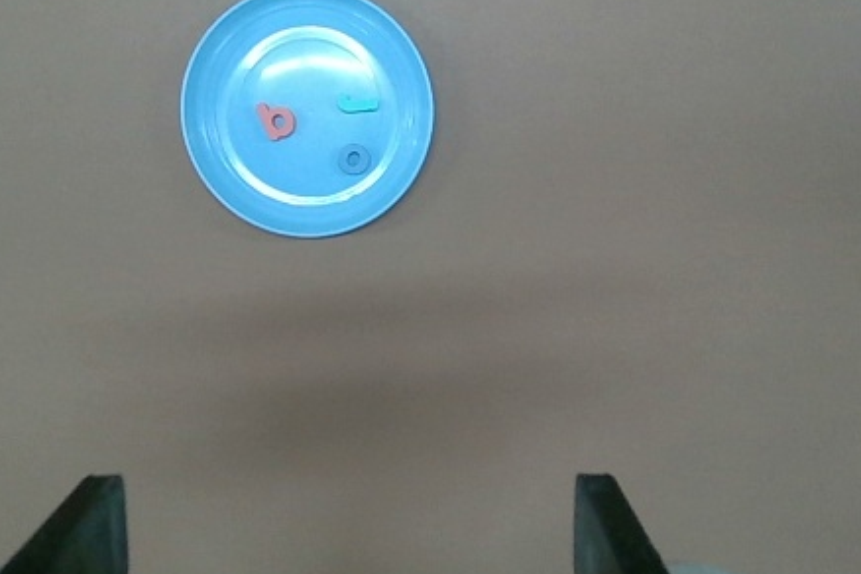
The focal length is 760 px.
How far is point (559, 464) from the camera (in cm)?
66.1
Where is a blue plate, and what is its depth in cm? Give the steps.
Location: (305, 91)
Edge pixels: (181, 111), (433, 111)
Apparent size = 433 − 181 = 252 px
True size ≈ 19.7 cm
Depth = focal length × true size ÷ apparent size = 760 × 19.7 ÷ 252 = 59.4 cm
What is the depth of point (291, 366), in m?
0.643
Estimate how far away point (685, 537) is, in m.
0.673
